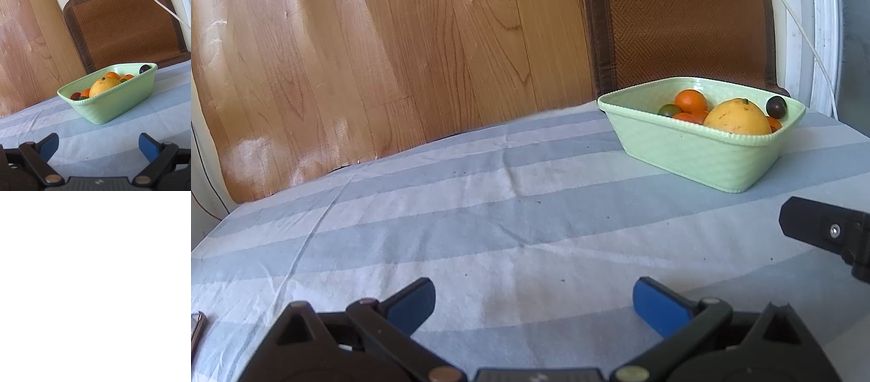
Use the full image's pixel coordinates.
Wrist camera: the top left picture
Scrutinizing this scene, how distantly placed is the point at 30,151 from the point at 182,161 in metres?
0.094

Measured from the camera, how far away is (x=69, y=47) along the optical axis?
0.495 metres

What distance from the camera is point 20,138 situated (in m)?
0.297

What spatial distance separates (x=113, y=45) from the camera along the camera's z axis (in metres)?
0.480

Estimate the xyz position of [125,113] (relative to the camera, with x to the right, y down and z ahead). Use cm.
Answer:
(4.9, 3.0, 24.8)

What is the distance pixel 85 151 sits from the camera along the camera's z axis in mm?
194

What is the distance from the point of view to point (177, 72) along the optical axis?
0.331 m

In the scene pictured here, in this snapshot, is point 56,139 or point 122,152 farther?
point 122,152

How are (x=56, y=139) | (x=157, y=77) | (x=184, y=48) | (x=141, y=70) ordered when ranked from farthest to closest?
(x=184, y=48) → (x=157, y=77) → (x=141, y=70) → (x=56, y=139)

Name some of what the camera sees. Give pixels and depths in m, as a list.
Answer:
- pale green ribbed ceramic dish (122, 101): 0.236 m

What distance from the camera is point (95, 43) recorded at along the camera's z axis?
1.567 feet

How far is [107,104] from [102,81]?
4.2 centimetres

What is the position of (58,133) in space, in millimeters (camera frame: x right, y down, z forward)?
(-66, 67, 263)

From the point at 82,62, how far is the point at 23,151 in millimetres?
453

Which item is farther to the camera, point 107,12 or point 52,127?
point 107,12

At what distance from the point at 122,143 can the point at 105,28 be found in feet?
1.293

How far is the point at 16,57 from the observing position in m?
0.504

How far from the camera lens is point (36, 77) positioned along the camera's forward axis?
53.4 cm
